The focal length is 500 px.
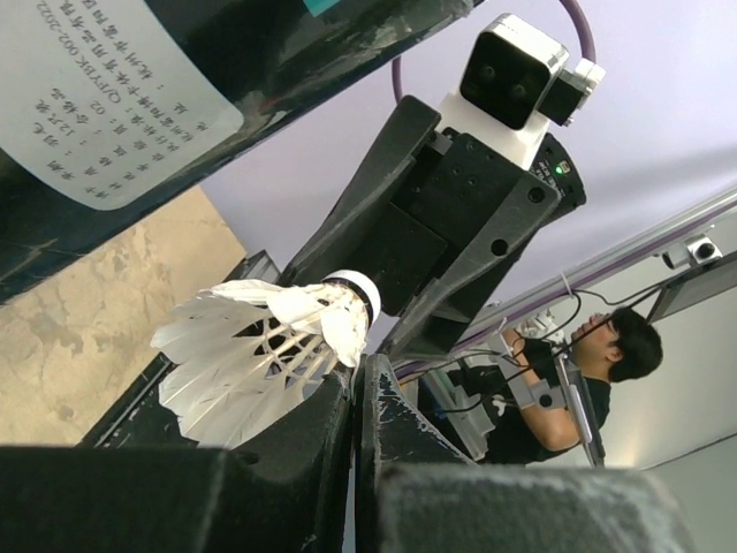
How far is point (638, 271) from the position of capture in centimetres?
79.9

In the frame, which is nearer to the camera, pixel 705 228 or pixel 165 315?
pixel 165 315

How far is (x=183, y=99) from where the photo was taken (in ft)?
0.34

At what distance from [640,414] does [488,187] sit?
2766 mm

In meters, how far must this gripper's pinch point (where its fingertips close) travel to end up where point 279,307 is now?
0.03

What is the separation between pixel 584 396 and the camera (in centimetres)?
68.9

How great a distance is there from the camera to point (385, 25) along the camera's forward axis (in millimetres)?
104

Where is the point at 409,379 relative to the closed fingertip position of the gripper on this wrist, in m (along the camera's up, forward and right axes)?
(-0.160, 0.744, 0.075)

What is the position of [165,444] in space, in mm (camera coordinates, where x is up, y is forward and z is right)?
(-154, 461, -186)

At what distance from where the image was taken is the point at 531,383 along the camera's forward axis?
34.99 inches

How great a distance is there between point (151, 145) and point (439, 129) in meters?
0.18

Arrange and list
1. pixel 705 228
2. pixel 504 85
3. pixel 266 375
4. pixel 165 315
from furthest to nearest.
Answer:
1. pixel 705 228
2. pixel 165 315
3. pixel 504 85
4. pixel 266 375

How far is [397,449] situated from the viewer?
0.08 meters

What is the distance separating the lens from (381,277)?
262 mm

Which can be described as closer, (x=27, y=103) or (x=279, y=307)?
(x=27, y=103)

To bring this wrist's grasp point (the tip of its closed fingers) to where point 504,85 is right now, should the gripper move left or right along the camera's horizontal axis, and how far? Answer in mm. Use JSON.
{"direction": "right", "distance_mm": 68}

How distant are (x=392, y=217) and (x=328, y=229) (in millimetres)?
59

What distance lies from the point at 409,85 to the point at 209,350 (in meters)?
0.69

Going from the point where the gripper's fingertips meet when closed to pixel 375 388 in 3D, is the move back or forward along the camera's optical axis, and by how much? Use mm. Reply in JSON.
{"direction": "back", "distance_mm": 36}

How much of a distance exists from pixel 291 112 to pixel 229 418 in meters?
0.08

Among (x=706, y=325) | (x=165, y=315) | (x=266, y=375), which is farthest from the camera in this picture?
(x=706, y=325)

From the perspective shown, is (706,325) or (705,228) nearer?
(705,228)

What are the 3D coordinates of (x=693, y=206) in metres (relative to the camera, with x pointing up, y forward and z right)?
(0.114, 0.779, 0.532)

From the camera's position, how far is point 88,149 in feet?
0.35

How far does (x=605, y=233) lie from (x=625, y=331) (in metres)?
0.85

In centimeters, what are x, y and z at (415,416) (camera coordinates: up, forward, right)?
(-2.8, 9.8, 0.9)

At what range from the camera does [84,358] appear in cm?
43.7
